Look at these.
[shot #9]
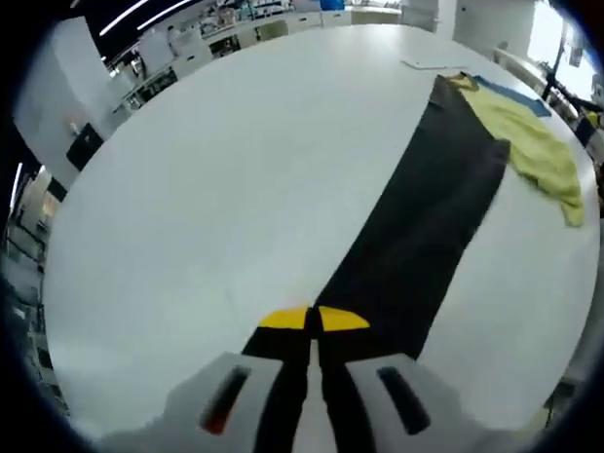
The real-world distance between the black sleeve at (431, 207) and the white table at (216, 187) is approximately two hundred seventeen millimetres.
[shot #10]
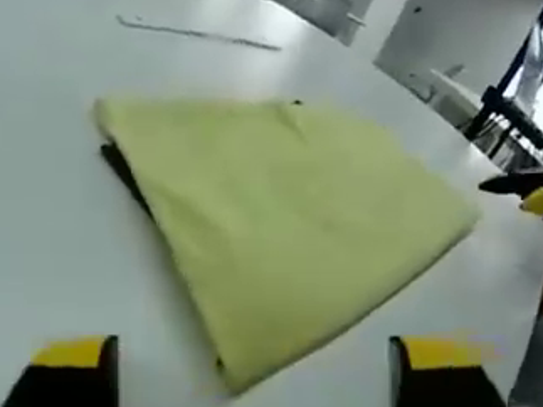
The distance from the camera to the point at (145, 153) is two hundred twenty millimetres.
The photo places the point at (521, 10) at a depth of three thousand three hundred fifty-nine millimetres.
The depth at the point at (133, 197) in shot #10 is one hundred ninety-three millimetres.
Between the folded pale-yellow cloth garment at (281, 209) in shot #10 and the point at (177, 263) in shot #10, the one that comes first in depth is the point at (177, 263) in shot #10.
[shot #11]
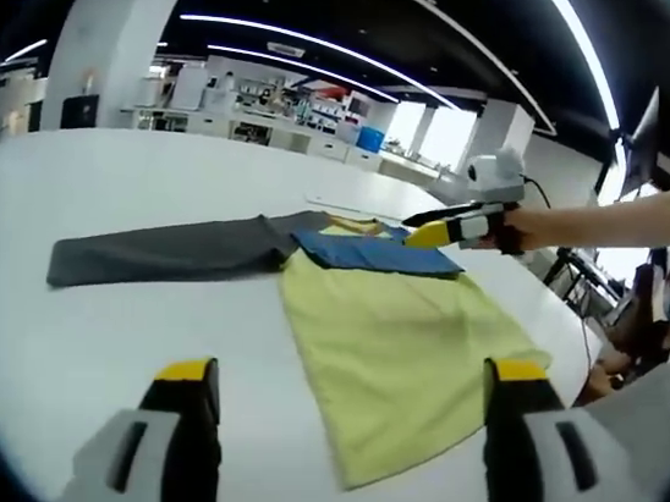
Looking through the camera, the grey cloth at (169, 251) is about two hundred fifty-six millimetres away.
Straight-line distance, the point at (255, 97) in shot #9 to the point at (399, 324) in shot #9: three hundred sixty-five millimetres.
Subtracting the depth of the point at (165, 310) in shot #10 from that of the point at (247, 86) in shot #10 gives two hundred forty-three millimetres.
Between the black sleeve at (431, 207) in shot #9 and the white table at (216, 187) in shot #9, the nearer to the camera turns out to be the black sleeve.
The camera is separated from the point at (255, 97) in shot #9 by two hundred ninety-three millimetres.
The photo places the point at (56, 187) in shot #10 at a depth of one hundred seventy-two millimetres.
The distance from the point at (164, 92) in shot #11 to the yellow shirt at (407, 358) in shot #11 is two thousand seven hundred eighty-eight millimetres.
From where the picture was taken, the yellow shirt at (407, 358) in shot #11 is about two hundred thirty-four millimetres away.
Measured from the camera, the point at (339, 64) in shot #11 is five thousand three hundred sixty-two millimetres away.
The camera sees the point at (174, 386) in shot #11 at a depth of seventy-three millimetres.
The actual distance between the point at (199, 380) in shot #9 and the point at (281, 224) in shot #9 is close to one hundred forty millimetres.
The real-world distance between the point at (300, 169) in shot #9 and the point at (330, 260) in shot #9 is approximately ninety-seven millimetres.
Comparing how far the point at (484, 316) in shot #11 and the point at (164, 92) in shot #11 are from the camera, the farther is the point at (164, 92) in shot #11.
